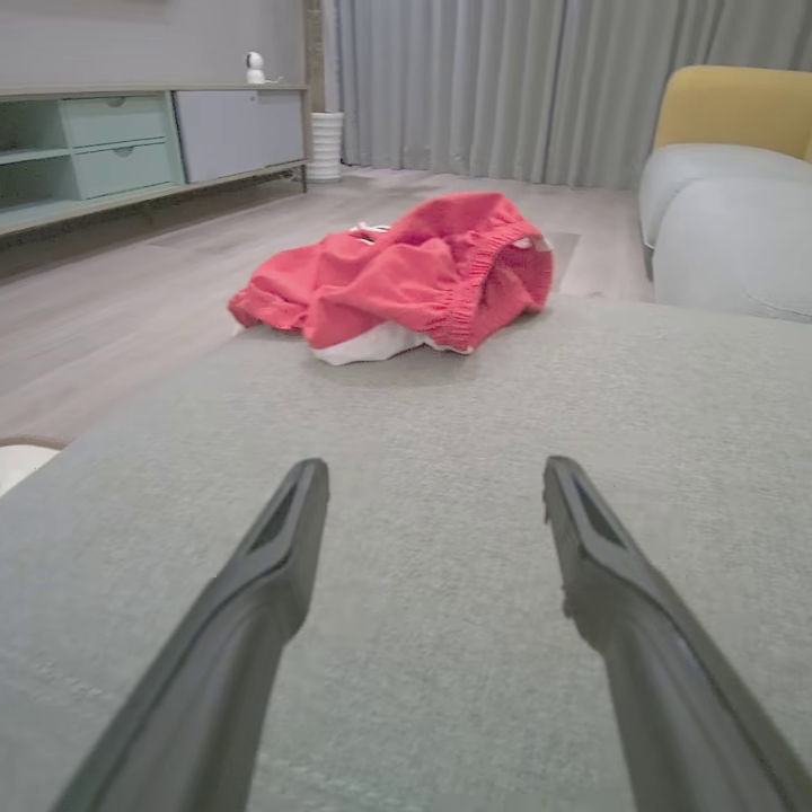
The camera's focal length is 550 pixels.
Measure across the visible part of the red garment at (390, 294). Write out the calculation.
Actual size ~ 21.6 cm
Edges: (288, 330), (545, 242)
Size in the image = sqrt((545 - 288)**2 + (330 - 242)**2) = 272 px
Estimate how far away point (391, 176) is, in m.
3.557
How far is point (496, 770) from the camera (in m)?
0.175
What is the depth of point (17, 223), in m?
1.518
